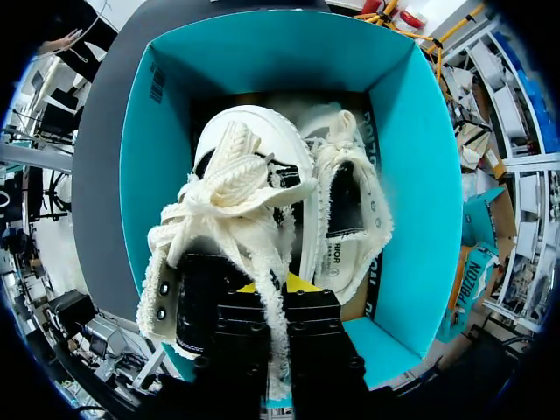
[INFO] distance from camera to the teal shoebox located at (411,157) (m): 0.169
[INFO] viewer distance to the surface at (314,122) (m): 0.197
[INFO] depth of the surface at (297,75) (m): 0.199
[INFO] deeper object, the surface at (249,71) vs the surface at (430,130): surface at (249,71)
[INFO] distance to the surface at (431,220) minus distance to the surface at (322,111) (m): -0.047
